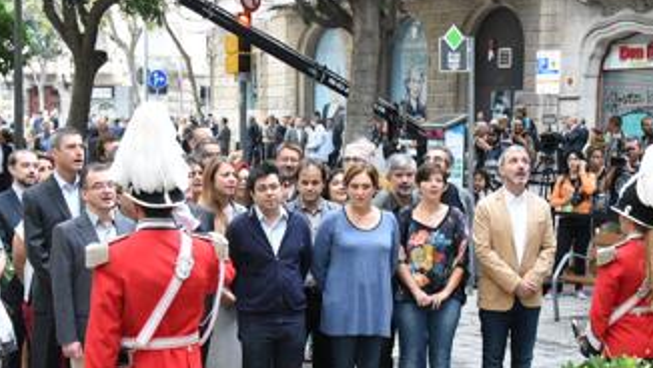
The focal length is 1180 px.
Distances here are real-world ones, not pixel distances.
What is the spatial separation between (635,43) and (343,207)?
77.4ft

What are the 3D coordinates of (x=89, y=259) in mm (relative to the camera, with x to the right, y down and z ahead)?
(-863, 273, 4281)

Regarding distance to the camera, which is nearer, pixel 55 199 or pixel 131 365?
pixel 131 365

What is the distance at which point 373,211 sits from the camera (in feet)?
23.5

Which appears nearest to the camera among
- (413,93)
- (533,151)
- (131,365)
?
(131,365)

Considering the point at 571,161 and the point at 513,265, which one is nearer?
the point at 513,265

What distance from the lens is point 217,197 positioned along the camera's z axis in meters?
7.38

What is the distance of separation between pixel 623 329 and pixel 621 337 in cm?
4

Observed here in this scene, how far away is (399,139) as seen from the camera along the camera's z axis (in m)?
19.7

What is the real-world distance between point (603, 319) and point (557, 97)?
2519 cm

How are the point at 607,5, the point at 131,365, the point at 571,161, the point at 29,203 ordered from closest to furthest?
the point at 131,365, the point at 29,203, the point at 571,161, the point at 607,5

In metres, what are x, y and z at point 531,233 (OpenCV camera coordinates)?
(1.25, 0.30, 7.19)

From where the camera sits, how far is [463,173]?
15.3 m

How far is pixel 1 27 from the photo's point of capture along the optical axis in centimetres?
2329

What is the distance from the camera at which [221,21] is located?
1730 cm

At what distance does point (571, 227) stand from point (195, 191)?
21.9 feet

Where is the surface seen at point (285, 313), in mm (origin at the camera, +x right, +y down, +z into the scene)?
(-244, 768, 6986)

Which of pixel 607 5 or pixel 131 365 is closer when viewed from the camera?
pixel 131 365

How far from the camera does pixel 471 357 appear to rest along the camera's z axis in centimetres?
1008

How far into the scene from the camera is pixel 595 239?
37.2 feet

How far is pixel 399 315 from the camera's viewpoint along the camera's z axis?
7363 mm

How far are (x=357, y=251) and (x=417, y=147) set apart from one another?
38.2 feet

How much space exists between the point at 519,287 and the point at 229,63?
970 centimetres
